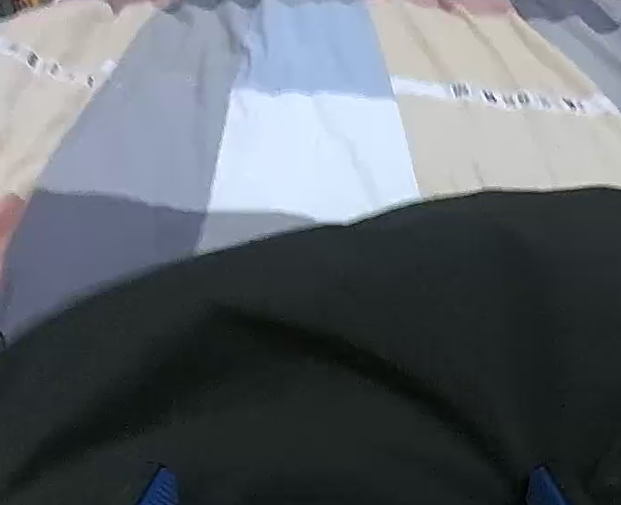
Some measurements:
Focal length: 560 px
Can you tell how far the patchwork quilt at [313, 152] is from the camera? 0.455 m
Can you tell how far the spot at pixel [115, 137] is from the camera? 0.471 m
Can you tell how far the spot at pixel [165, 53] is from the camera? 0.594 m
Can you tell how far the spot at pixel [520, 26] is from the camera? 0.635 m
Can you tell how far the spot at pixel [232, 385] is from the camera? 0.126 m
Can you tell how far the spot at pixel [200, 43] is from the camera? 0.608 m
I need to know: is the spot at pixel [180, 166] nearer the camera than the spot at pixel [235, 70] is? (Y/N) Y
